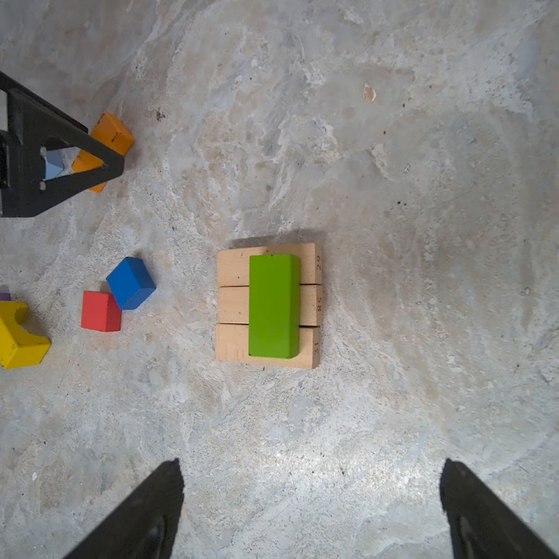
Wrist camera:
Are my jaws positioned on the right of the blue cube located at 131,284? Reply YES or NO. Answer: YES
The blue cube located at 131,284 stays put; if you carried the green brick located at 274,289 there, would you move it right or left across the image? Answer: left
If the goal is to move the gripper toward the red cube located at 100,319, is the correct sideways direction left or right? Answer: left
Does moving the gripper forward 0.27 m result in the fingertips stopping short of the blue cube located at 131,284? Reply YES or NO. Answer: NO
